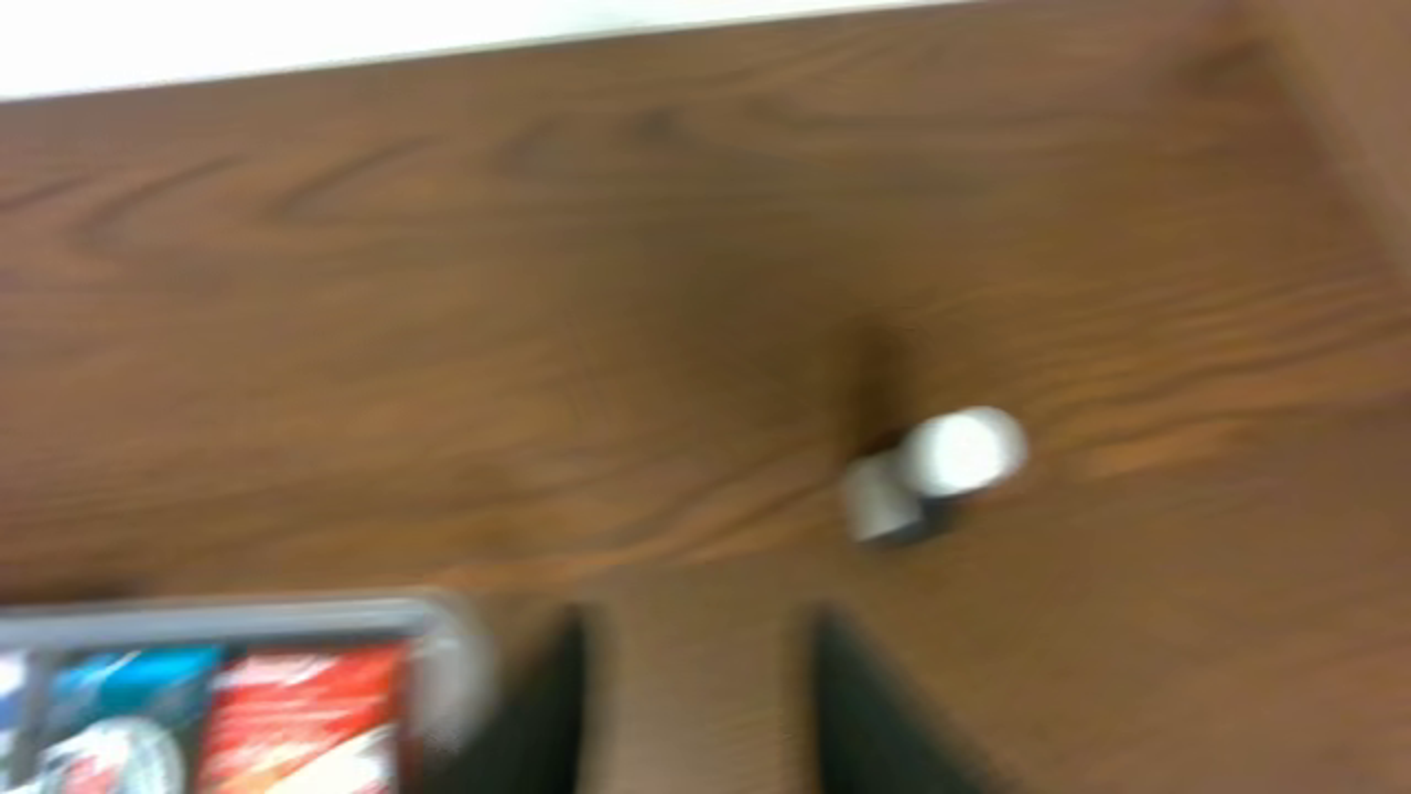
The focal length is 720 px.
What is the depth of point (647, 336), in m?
0.406
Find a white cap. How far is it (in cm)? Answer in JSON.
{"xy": [962, 451], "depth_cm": 27.7}
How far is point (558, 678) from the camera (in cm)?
7.6
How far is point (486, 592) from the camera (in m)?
0.355
